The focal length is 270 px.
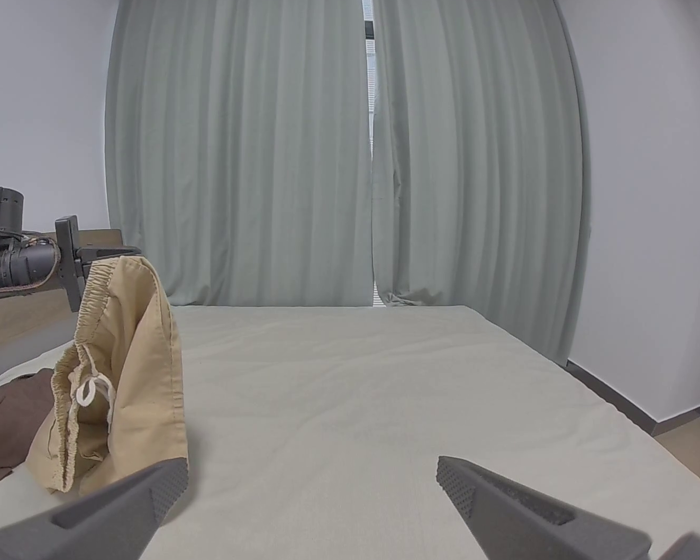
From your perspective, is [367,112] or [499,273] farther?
[499,273]

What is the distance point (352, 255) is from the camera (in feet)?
4.702

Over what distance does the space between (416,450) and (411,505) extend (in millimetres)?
123

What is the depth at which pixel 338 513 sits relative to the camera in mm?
296

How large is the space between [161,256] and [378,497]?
159.1 cm

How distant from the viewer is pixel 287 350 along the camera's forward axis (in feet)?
2.813

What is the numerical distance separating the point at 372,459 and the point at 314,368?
366 mm

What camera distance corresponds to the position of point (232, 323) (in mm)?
1113

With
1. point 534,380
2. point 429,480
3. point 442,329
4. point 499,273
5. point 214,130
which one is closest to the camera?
point 429,480

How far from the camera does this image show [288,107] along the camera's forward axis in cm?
128.0

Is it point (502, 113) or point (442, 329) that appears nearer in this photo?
point (442, 329)

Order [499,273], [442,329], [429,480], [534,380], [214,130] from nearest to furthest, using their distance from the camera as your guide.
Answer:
[429,480] < [534,380] < [442,329] < [214,130] < [499,273]

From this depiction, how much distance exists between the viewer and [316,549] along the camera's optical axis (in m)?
0.238

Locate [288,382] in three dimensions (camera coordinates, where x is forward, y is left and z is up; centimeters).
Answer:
(65.0, 15.4, -26.0)

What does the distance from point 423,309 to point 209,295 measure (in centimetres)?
116.3

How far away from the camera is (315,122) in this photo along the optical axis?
1302mm

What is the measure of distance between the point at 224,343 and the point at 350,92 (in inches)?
52.60

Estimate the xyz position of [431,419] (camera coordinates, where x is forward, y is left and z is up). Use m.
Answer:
(0.522, -0.178, -0.285)

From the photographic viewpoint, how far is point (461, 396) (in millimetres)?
611

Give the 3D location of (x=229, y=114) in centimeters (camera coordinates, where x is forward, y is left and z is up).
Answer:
(127.1, 60.0, 89.9)

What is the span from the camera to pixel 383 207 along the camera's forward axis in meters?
1.393

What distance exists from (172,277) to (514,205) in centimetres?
193.3
